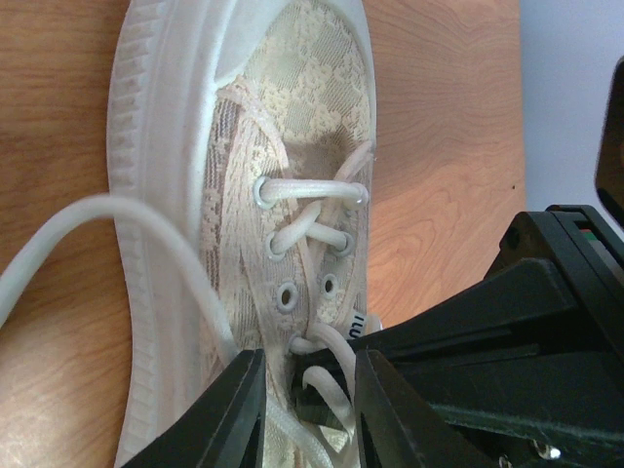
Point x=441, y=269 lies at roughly 33.1 cm from the camera.
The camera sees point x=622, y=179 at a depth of 8.8 cm.
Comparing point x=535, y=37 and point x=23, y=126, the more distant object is point x=535, y=37.
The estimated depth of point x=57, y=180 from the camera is 10.8 cm.
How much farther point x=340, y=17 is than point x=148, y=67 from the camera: 2.1 cm.
